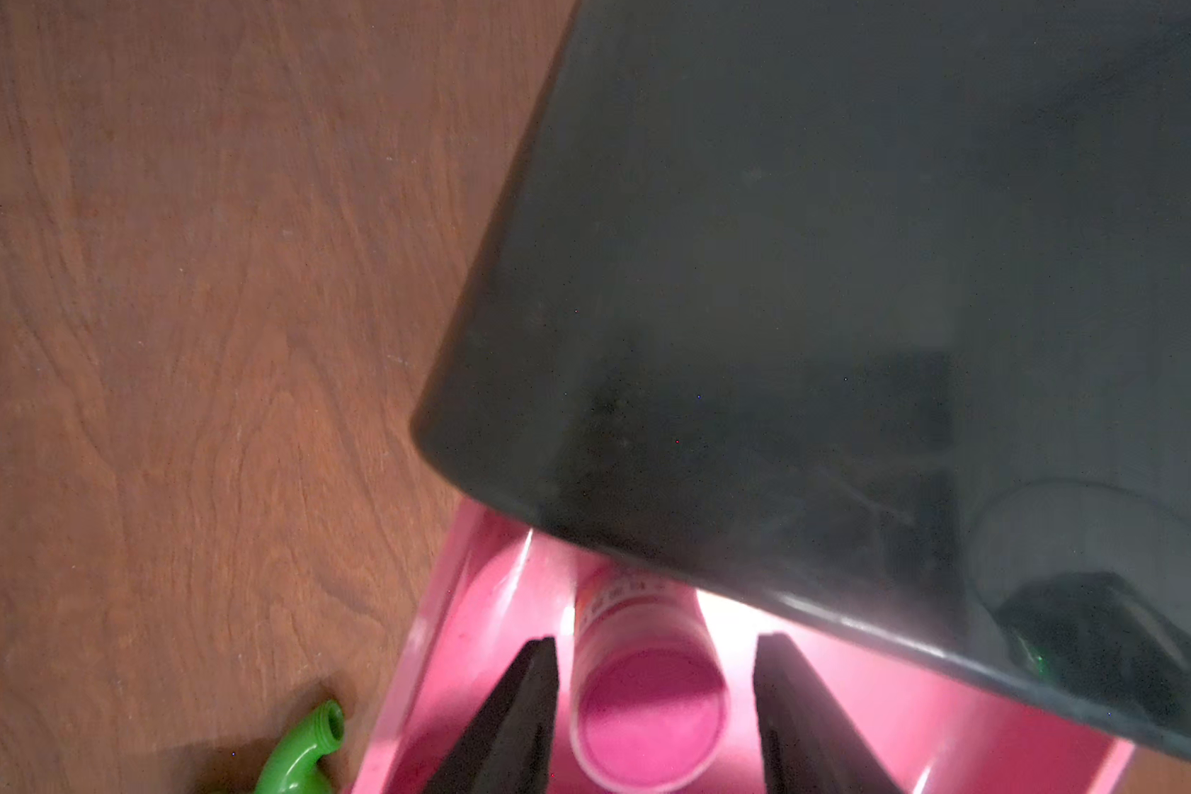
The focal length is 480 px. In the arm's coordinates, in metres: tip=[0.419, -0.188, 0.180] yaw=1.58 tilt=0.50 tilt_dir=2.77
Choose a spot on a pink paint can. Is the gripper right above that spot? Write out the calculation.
Pink paint can: at (649, 685)
Spot straight below the gripper: (659, 638)
Gap right in the picture ≈ -0.002 m
Gap up in the picture ≈ -0.009 m
Picture right, in the arm's axes = (cos(yaw), sin(yaw)) = (cos(1.58), sin(1.58)) = (-0.009, 1.000)
Picture up, in the arm's axes = (-sin(yaw), cos(yaw)) = (-1.000, -0.009)
Move = gap right × picture right + gap up × picture up = -0.002 × (-0.009, 1.000) + (-0.009) × (-1.000, -0.009) = (0.009, -0.002) m
Goal = tip + move = (0.419, -0.188) + (0.009, -0.002) = (0.428, -0.190) m
Distance to move = √(0.009² + (-0.002)²) = 0.009 m
Lined up (within 0.02 m)? 0.009 < 0.02, so yes
